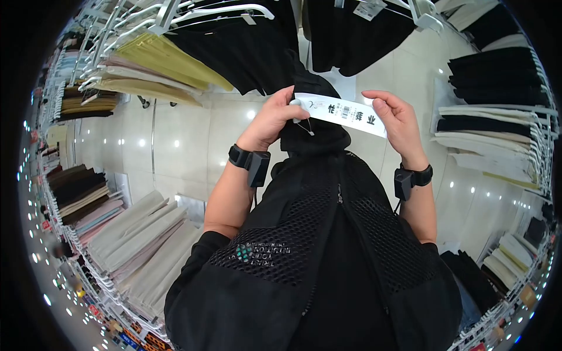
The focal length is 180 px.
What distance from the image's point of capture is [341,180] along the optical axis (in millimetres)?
301

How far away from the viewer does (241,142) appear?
1.053ft

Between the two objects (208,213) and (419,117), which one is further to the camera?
(419,117)

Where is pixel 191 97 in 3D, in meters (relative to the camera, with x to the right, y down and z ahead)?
(-0.905, -0.739, 1.297)

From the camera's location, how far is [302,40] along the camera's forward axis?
905 millimetres

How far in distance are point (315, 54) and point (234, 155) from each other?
777mm

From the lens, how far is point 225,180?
1.137ft

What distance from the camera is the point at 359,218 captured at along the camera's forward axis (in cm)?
24.1

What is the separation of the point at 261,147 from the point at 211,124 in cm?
136.1

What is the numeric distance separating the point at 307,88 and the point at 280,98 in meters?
0.05

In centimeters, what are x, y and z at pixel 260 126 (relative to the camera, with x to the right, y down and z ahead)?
(-5.5, -9.1, 29.6)

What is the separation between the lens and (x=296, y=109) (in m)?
0.28

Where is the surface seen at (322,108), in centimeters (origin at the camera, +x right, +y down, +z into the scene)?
(5.3, -12.5, 29.7)

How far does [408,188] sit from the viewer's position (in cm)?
29.2

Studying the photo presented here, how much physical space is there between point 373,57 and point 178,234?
5.593ft

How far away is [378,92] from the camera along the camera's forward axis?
250 millimetres

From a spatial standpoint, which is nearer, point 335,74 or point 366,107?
point 366,107

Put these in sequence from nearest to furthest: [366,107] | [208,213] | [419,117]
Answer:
1. [366,107]
2. [208,213]
3. [419,117]

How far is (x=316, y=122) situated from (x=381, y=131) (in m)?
0.12

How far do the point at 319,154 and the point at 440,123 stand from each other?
4.933 feet

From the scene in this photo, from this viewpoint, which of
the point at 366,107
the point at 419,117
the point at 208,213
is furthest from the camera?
the point at 419,117

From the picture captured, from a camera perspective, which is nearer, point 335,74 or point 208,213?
point 208,213

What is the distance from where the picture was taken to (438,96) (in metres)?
1.14
